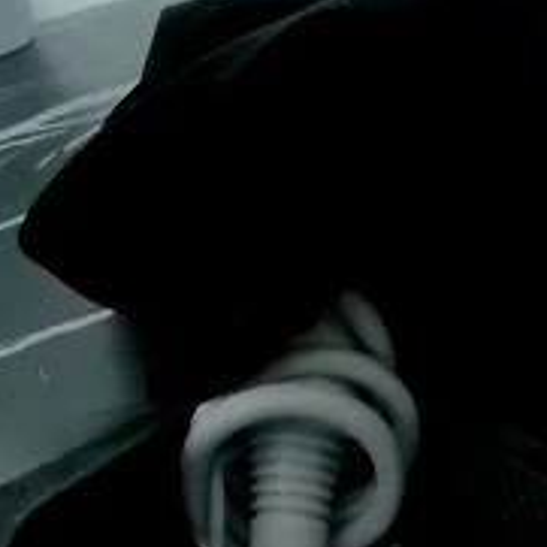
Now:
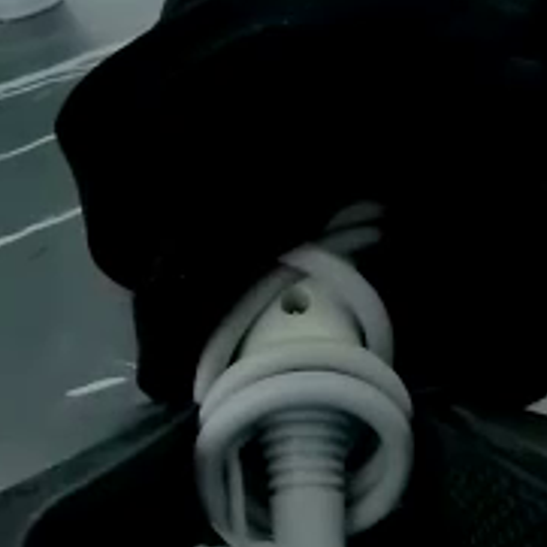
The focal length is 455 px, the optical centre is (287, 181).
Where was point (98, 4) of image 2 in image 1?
[72, 45]
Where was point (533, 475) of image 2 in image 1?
on the gripper
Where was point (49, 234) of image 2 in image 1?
[6, 368]
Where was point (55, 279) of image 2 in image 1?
[15, 439]
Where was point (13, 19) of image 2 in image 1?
out of view
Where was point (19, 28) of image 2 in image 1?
out of view
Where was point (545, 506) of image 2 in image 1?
on the gripper
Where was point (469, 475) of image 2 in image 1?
on the gripper
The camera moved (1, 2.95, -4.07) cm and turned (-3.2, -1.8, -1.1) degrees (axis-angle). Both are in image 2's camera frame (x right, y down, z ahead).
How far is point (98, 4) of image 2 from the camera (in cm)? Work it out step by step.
Same point in image 1: (72, 45)
Lens distortion: too large to triangulate
Depth ≈ 40.5 cm
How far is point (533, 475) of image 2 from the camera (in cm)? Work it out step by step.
Same point in image 1: it moves with the camera, so can't triangulate
Depth ≈ 5.4 cm
